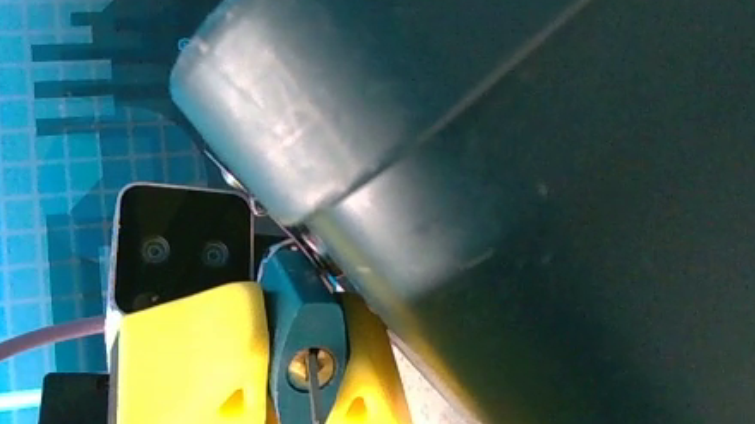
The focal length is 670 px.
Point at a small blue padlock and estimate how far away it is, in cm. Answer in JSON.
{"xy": [302, 332], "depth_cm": 10.9}
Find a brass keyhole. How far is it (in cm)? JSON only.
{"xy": [309, 366], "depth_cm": 11.1}
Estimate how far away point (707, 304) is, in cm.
5.2
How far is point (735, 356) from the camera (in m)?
0.052
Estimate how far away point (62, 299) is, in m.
0.715
